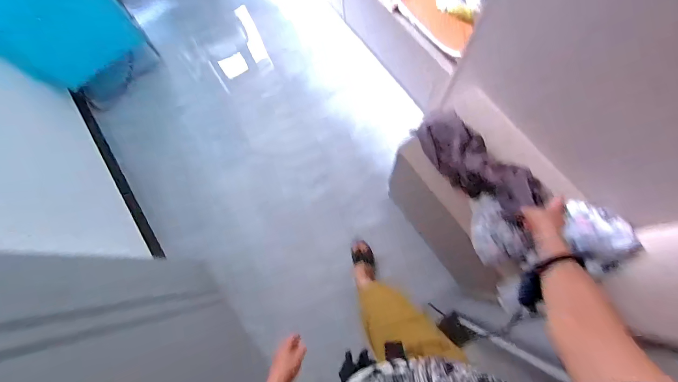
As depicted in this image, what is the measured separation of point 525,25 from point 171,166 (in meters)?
1.598

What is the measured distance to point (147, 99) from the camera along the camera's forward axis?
165.3cm

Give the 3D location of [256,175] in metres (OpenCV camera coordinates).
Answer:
(-0.446, -0.082, 1.636)

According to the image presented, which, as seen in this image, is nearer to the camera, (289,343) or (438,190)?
(289,343)

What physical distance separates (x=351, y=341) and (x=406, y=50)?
1.351m

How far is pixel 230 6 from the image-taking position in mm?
2128

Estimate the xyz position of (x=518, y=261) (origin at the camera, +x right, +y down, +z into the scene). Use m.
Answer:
(0.467, 0.184, 0.793)

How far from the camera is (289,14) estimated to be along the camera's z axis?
1.771 metres

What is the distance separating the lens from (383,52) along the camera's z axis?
1.478 meters

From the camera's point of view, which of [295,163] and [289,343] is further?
[295,163]

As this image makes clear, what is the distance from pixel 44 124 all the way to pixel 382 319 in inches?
66.05

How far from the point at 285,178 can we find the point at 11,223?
1.126 metres

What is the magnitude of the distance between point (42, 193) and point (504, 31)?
6.012ft

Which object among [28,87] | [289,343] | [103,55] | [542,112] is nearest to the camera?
[289,343]

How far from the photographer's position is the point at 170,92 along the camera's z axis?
166.6 centimetres

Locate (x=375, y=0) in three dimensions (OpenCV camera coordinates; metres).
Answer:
(0.151, -0.787, 1.258)

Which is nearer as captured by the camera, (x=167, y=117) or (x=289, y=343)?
(x=289, y=343)

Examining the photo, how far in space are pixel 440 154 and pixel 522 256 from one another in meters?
0.346

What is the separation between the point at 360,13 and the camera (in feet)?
4.732

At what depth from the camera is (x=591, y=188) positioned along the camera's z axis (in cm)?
81.4

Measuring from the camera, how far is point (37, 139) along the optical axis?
1.333 m

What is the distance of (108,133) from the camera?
1591 millimetres

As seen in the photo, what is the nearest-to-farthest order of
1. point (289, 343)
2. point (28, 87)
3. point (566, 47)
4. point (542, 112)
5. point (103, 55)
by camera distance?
point (289, 343) → point (566, 47) → point (542, 112) → point (28, 87) → point (103, 55)
